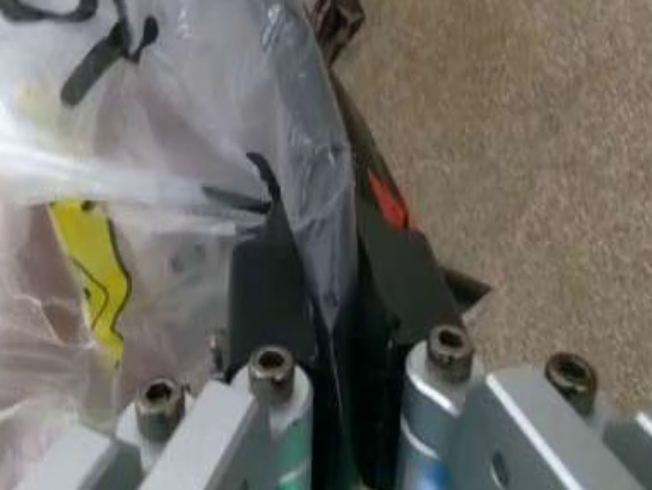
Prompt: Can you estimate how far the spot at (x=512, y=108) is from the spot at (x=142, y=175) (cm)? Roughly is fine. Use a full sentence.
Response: A string stretched from the spot at (x=142, y=175) to the spot at (x=512, y=108) would measure 33 cm.

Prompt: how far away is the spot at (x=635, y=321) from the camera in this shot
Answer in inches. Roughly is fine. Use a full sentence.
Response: In camera coordinates, the spot at (x=635, y=321) has a depth of 14 in.

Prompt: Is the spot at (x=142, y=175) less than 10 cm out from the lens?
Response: nope

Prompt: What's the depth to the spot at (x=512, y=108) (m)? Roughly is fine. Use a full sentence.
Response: The spot at (x=512, y=108) is at a depth of 0.40 m.

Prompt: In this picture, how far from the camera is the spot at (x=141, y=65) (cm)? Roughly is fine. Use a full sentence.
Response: The z-distance from the camera to the spot at (x=141, y=65) is 13 cm.

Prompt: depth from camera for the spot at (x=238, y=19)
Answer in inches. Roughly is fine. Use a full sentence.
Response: The spot at (x=238, y=19) appears at a camera distance of 5 in.

